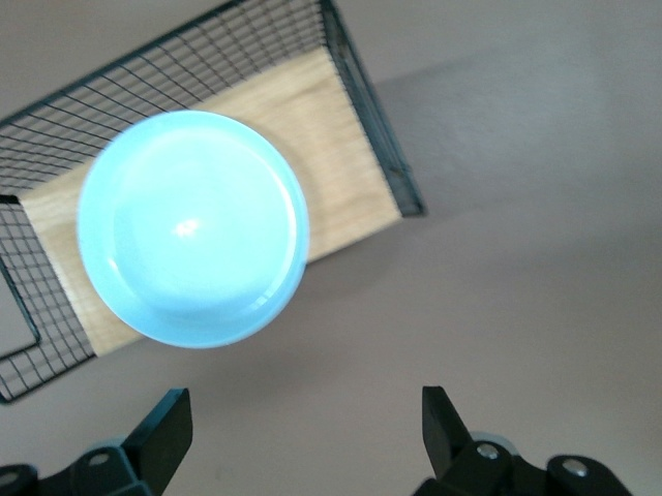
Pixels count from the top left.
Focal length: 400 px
<question>What's the along-axis gap between the gripper tips and the plate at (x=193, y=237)? Don't use digits.</question>
<answer>seventeen centimetres</answer>
<question>How far is the plate displaced sideways from the gripper fingers? Don't use digits.</question>
<answer>left by ten centimetres</answer>
